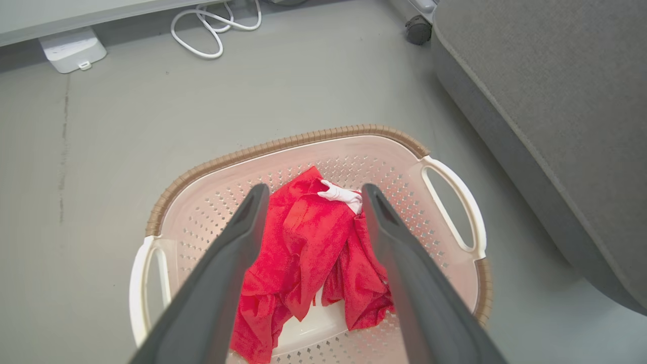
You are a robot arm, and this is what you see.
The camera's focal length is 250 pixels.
What's farther from the viewpoint: the spot at (172, 204) or the spot at (267, 24)? The spot at (267, 24)
Estimate the real-world distance between the spot at (400, 149) and the spot at (267, 24). Answer in inches. Approximately 18.4 inches
Which would the camera see as farther away: the spot at (310, 181) or the spot at (259, 133)? The spot at (259, 133)
Let me check the distance from the spot at (305, 158) to the spot at (172, 204). Answer in inches. Approximately 5.7 inches
Checking: how far is the spot at (334, 262) from my camera right now? Answer in inches. Approximately 10.9 inches
What's the camera's distance to the spot at (400, 149)? Answer in inches. Approximately 11.3 inches
what's the real distance the spot at (334, 262) to the spot at (310, 181)
Answer in inches. Approximately 3.9 inches
